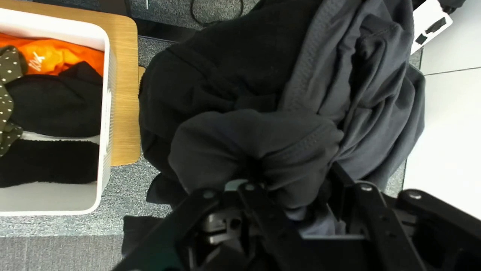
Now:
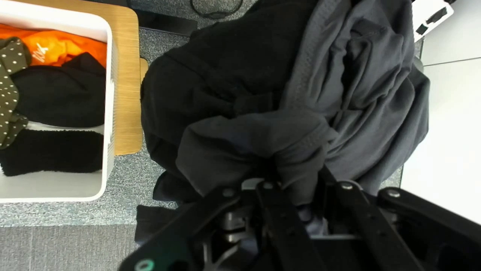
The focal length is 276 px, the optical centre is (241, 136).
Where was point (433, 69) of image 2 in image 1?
[432, 79]
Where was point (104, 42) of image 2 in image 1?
[102, 51]
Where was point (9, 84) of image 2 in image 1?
[3, 93]
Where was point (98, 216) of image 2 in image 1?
[94, 226]
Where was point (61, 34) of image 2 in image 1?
[58, 42]
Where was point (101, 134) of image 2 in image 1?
[97, 144]
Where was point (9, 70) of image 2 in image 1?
[3, 80]
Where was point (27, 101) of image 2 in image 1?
[22, 110]
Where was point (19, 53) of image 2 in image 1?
[15, 62]
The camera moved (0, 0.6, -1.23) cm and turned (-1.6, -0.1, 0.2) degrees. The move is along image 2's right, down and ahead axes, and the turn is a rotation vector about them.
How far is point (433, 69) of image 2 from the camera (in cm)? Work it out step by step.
Same point in image 1: (432, 79)
Lens distortion: small
Without the rotation = (432, 79) rotated by (1.6, 0.1, -0.2) degrees = (434, 70)
Shift in x = 434 - 433 = 1 px, too small to triangulate
Depth ≈ 164.7 cm
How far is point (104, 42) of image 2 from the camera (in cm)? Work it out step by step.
Same point in image 1: (102, 51)
Lens distortion: small
Without the rotation = (102, 51) rotated by (1.6, 0.1, -0.2) degrees = (101, 43)
Shift in x = 101 - 104 = -3 px, too small to triangulate
Depth ≈ 54.5 cm
